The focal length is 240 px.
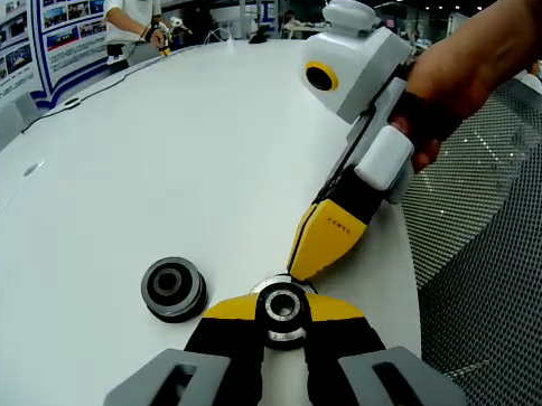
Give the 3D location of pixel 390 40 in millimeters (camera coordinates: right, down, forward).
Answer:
(80, -108, 117)

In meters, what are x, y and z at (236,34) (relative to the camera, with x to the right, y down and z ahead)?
(-0.377, -1.759, 2.012)

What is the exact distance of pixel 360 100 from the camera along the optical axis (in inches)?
5.95

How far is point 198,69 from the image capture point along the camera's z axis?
641 mm

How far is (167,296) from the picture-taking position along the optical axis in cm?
12.5

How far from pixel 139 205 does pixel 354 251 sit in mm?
201

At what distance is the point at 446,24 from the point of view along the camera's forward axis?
11.701 ft

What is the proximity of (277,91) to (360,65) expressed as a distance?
1.113 feet

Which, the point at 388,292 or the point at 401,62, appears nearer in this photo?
the point at 401,62

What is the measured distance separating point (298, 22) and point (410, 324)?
5.74 meters

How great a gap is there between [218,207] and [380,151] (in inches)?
5.69

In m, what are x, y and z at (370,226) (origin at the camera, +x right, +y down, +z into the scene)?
(0.082, 0.020, 0.185)

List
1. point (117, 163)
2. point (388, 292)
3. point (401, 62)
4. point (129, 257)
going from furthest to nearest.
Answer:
point (117, 163) → point (129, 257) → point (388, 292) → point (401, 62)

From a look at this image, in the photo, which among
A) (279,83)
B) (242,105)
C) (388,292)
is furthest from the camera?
(279,83)

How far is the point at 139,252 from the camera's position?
0.17 meters

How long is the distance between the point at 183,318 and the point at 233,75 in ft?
1.92

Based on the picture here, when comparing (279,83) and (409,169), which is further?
(279,83)

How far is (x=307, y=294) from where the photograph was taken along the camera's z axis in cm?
12.0

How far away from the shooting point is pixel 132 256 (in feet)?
0.55

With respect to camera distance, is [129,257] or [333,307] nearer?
[333,307]

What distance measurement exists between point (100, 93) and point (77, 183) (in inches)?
24.74

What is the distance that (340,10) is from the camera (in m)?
0.12

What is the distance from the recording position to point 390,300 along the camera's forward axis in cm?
13.7
